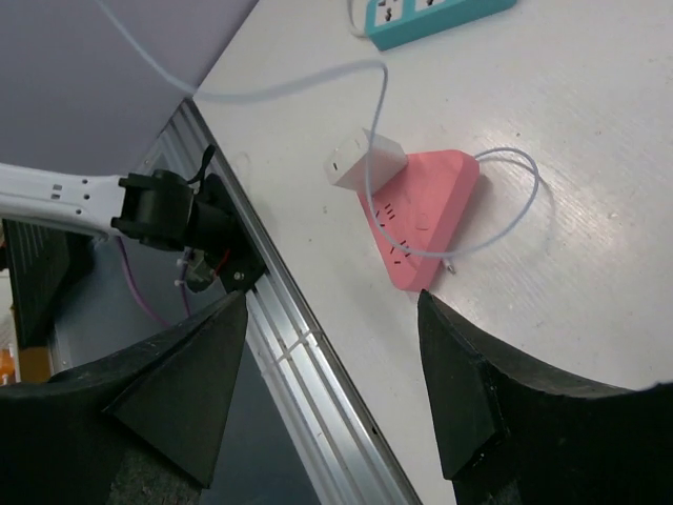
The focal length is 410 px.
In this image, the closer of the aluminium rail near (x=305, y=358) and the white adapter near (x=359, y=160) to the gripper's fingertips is the white adapter.
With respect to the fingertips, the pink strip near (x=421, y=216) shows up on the right side of the frame.
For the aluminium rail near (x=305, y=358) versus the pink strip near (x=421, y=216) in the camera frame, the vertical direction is down.
